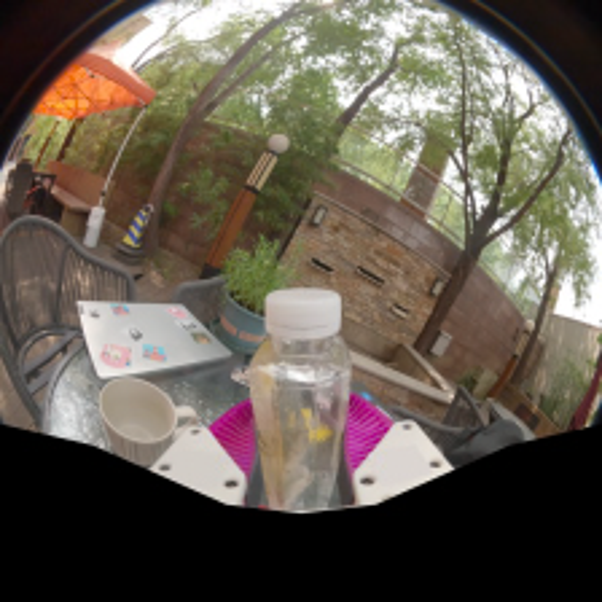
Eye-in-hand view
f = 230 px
Give the depth of pixel [399, 377] relative to the camera.
A) 3.46 m
B) 1.95 m
Answer: B)
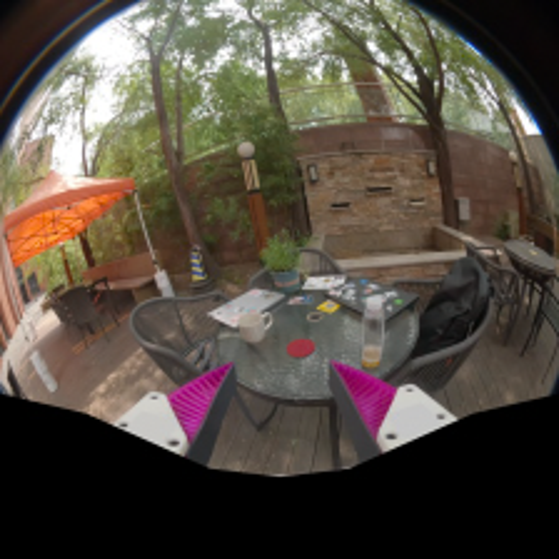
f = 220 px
Give the depth of the white mug-like cup @ [253, 323] relative to the camera.
A) 0.80 m
B) 0.57 m
Answer: A)
